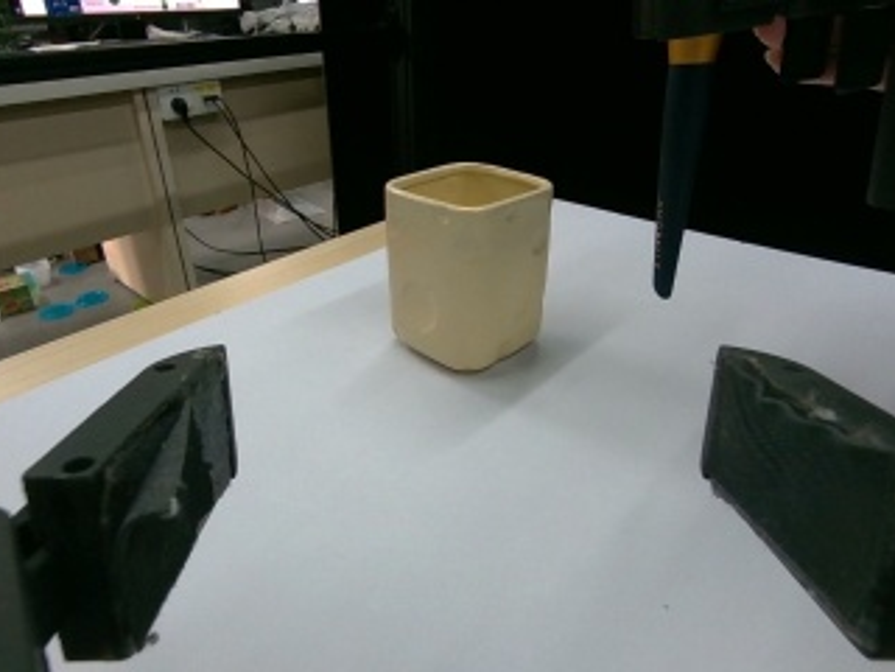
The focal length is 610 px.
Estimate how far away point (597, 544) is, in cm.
26.7
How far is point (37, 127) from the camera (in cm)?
133.6
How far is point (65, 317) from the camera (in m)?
1.896
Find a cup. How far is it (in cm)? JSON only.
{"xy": [468, 264], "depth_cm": 34.2}
